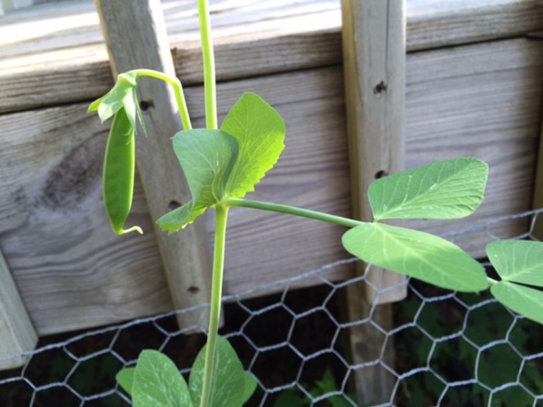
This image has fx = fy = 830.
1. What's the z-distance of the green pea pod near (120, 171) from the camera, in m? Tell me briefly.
Maybe 0.355 meters.
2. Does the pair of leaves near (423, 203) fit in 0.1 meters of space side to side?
yes
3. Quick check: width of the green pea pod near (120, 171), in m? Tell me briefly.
0.012 meters
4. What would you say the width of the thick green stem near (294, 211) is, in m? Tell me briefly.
Close to 0.003 meters.
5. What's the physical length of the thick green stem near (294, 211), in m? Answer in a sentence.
That's around 0.055 meters.
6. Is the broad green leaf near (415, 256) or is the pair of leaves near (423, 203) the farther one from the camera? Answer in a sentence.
It would be the pair of leaves.
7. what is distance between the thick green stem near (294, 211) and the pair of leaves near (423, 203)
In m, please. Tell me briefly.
Straight line: 0.056 meters.
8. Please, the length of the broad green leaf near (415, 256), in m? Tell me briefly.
Around 0.050 meters long.
